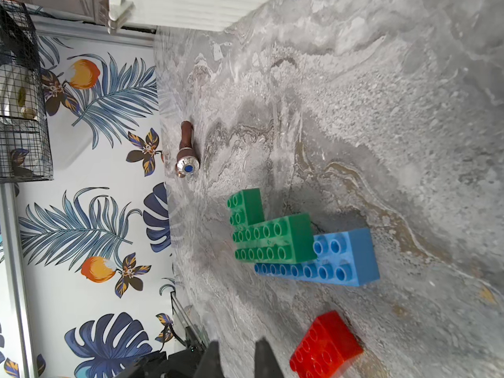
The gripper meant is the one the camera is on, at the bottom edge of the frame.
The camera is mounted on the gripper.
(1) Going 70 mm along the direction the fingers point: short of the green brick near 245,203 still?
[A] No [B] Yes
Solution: [B] Yes
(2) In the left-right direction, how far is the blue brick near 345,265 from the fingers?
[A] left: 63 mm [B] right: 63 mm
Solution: [B] right: 63 mm
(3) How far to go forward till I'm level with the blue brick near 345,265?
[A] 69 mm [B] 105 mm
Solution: [A] 69 mm
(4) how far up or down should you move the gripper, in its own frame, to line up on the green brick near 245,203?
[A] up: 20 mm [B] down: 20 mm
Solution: [B] down: 20 mm
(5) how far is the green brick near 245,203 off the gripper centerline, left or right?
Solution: Right: 2 mm
